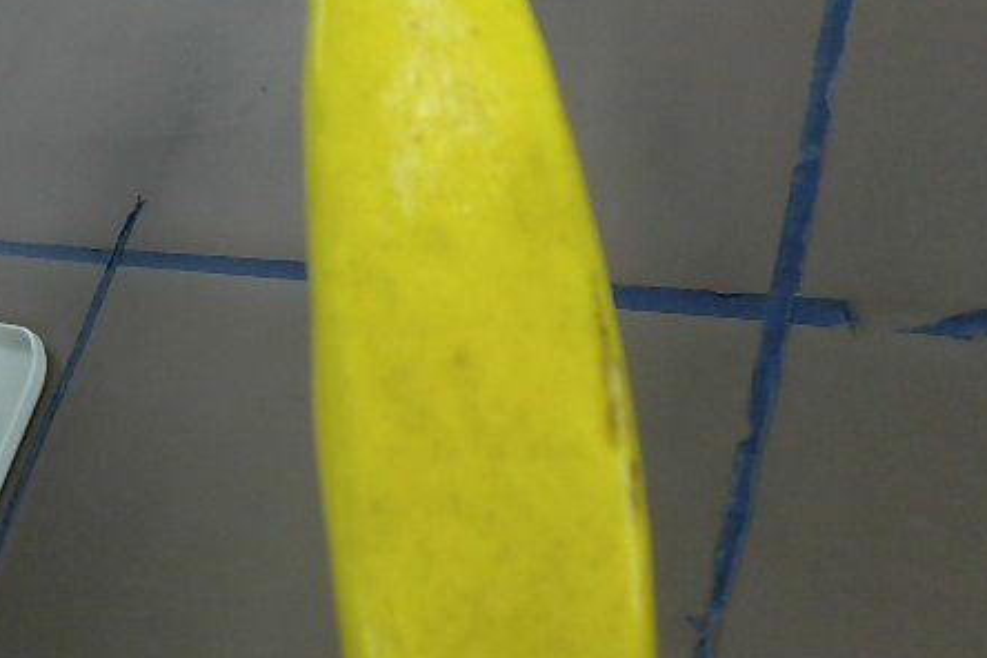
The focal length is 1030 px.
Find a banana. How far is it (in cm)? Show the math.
Pixel: (479, 445)
Endpoints: (314, 355), (617, 325)
Size in the image = sqrt((617 - 314)^2 + (355 - 325)^2) = 304 px
Real size: about 3.7 cm
Distance from the camera = focal length * real size / size in the image = 1030 * 3.7 / 304 = 12.5 cm
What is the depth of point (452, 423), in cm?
11.6
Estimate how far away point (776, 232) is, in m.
0.372
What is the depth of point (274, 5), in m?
0.629
